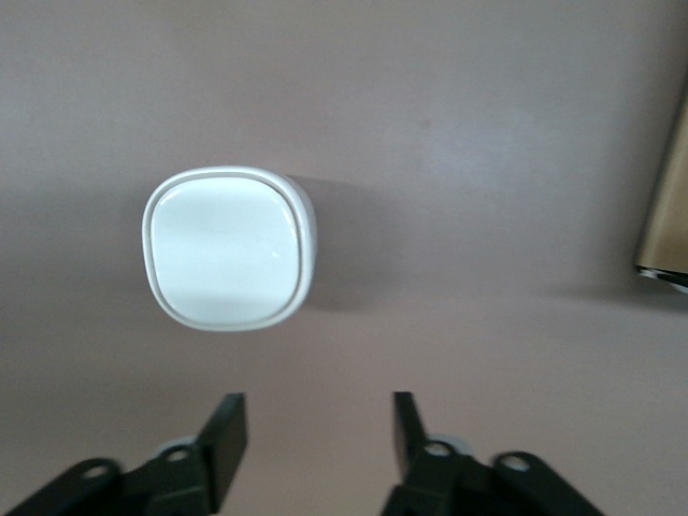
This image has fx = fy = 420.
Hey, how wide's the trash can?
A) 642mm
B) 382mm
C) 136mm
D) 228mm
C
How far is the wooden box from where the picture was taken?
A) 423mm
B) 54mm
C) 213mm
D) 107mm
A
Checking: how far is the wooden box at pixel [669, 210] from the trash can at pixel [228, 247]?
A) 761mm
B) 1321mm
C) 438mm
D) 2294mm
C
Need depth of the trash can from the camera.
A) 321mm
B) 593mm
A
